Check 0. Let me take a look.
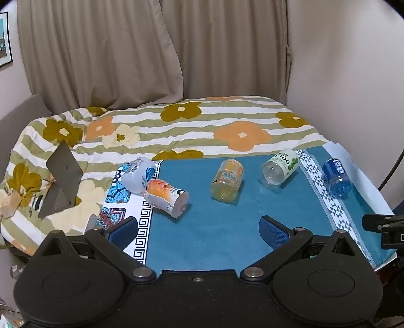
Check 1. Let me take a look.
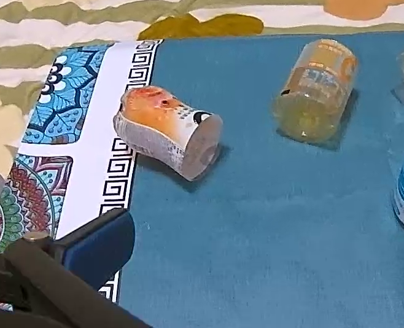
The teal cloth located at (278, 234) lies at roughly 35.9 centimetres from the camera.
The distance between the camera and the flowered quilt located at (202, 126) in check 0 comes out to 103.1 centimetres.
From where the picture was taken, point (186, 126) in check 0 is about 104.2 centimetres away.
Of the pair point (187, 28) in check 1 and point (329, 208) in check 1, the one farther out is point (187, 28) in check 1.
